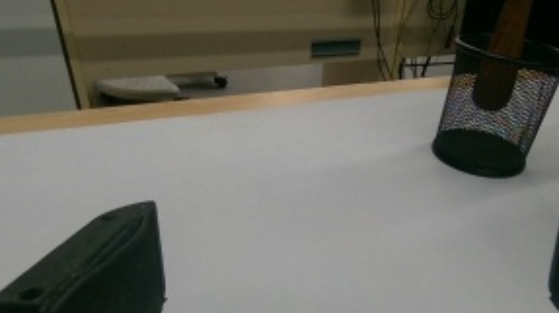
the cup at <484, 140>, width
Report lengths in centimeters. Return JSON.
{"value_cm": 7.6}
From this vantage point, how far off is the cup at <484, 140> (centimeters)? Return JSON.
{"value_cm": 34.6}
